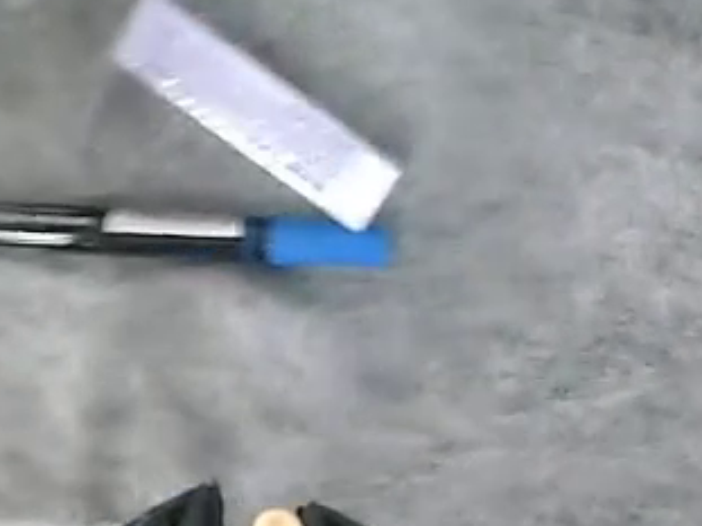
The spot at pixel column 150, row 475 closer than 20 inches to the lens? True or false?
true
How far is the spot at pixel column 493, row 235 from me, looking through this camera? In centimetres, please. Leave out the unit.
22.8
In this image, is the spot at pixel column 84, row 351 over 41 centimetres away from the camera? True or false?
false
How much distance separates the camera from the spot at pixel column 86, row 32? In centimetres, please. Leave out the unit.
22.1
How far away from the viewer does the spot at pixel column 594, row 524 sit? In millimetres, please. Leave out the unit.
241
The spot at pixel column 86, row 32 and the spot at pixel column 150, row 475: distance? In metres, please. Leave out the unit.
0.102
